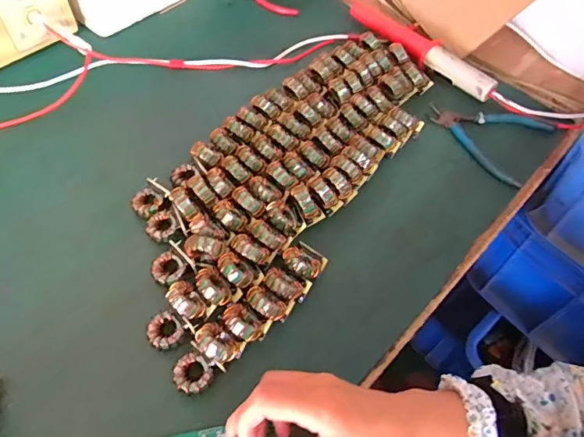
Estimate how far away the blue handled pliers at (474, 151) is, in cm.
55.8
